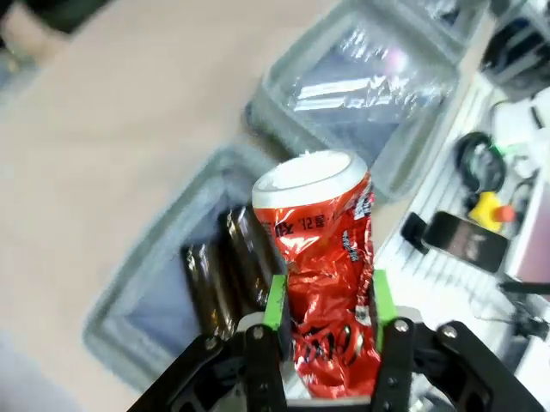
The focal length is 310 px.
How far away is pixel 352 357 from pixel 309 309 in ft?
0.111

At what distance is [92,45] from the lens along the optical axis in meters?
0.386

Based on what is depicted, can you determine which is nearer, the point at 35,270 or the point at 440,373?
the point at 440,373

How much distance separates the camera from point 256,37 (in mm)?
434

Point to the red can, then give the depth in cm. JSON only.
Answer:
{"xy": [320, 249], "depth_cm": 13.3}

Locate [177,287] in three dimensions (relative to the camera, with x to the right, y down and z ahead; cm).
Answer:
(-12.4, 9.7, 37.1)

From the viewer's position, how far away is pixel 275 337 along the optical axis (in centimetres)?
10.8

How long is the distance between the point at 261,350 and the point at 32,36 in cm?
62.0

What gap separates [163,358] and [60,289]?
172 mm

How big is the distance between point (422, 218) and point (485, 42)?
459 millimetres

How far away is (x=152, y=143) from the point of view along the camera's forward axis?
390mm

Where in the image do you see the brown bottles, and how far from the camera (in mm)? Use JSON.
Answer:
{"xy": [209, 281], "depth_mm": 340}

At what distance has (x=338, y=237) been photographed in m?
0.132

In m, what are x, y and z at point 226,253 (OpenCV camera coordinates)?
(-0.056, 0.049, 0.350)

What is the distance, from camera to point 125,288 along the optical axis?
0.345 meters

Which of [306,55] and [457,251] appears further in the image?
[457,251]

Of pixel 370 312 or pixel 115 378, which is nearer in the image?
pixel 370 312

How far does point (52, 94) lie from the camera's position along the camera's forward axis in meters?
0.368

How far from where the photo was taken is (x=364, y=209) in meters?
0.133
